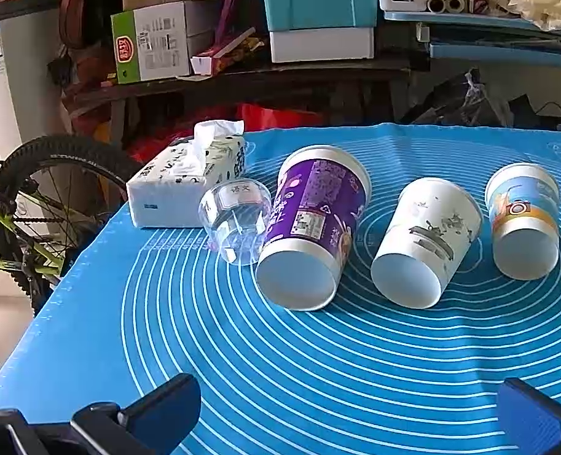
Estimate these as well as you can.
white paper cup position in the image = (x=424, y=241)
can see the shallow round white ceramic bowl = No
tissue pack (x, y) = (x=187, y=180)
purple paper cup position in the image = (x=314, y=233)
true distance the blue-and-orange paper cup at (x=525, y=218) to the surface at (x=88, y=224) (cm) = 78.3
